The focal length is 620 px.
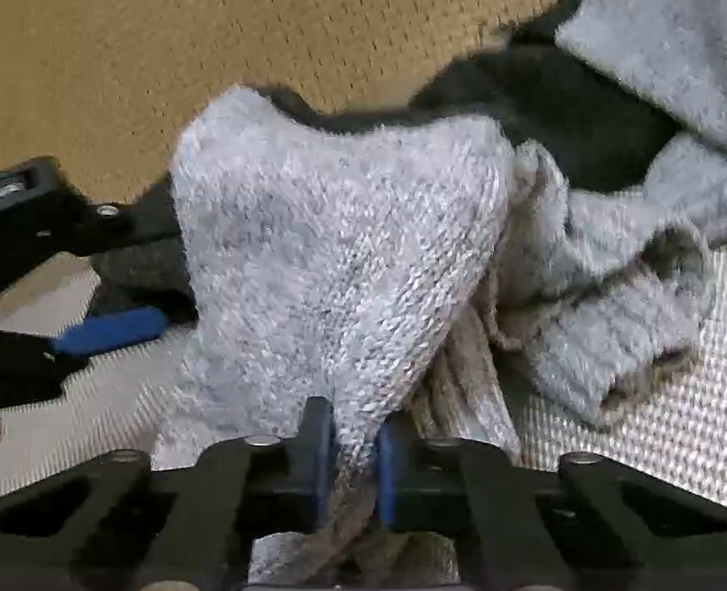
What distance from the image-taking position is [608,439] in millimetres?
182

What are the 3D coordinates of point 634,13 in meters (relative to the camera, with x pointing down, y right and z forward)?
(-0.127, 0.124, 0.245)

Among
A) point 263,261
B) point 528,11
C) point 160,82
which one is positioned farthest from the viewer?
point 160,82

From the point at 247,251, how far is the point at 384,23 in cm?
43.9

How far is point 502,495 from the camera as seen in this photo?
0.087 m

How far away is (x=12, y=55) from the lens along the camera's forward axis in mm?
653

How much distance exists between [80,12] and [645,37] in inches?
24.18

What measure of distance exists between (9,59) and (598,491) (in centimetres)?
81.2

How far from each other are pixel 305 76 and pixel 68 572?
1.874ft

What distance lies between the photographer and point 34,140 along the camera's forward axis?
0.696m

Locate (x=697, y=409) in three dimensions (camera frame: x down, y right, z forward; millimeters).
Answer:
(35, 101, 169)

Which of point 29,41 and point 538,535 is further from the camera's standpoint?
point 29,41

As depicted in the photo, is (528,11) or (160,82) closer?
(528,11)

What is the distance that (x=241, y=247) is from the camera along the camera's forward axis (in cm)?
17.4

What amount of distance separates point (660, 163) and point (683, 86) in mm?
35

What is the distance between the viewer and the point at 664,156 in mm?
238

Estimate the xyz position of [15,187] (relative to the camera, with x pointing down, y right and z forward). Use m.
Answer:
(-0.041, -0.134, 0.214)

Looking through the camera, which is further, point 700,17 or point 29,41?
point 29,41

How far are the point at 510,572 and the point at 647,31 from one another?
25.0cm

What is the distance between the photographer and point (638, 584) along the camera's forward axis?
0.062 m

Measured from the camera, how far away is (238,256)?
17.5cm

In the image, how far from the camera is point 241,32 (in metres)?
0.576

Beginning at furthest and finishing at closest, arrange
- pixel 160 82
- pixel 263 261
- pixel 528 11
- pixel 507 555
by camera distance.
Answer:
pixel 160 82 > pixel 528 11 > pixel 263 261 > pixel 507 555
